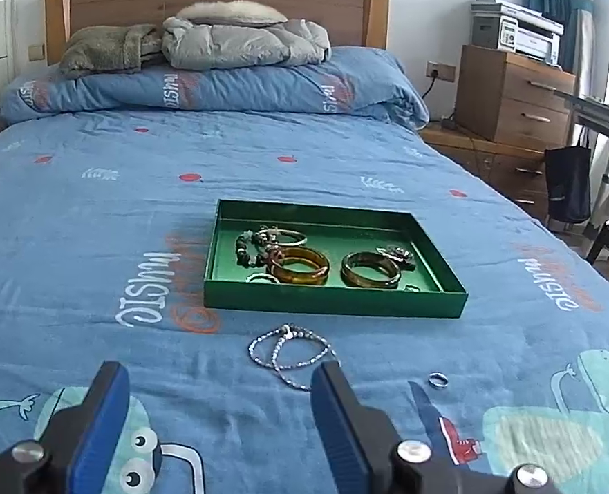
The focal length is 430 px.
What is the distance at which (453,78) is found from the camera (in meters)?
2.047

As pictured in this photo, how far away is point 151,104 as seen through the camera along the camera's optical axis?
1325mm

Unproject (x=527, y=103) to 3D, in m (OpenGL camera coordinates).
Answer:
(1.091, 0.668, -1.742)

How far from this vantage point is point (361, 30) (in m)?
1.795

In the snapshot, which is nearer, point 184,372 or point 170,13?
point 184,372

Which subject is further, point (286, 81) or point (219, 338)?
point (286, 81)

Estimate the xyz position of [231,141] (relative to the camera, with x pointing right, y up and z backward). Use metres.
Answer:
(-0.178, 0.268, -1.038)

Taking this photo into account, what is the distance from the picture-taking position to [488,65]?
1.776 metres

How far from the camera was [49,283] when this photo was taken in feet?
1.432

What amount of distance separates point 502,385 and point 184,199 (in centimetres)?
55.1

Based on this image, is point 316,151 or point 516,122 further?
point 516,122

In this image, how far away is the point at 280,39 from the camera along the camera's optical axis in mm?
1392

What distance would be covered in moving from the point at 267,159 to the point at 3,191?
1.872ft

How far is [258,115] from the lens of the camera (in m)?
1.360

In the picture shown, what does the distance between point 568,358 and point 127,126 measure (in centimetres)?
118.9

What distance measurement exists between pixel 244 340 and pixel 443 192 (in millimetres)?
651

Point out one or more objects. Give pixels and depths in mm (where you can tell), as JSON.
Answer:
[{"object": "bed", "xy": [20, 276], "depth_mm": 440}, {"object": "beaded chain", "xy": [289, 349]}, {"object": "green tray", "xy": [331, 300], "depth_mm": 451}, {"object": "small ring", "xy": [436, 380]}]

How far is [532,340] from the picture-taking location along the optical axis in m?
0.456
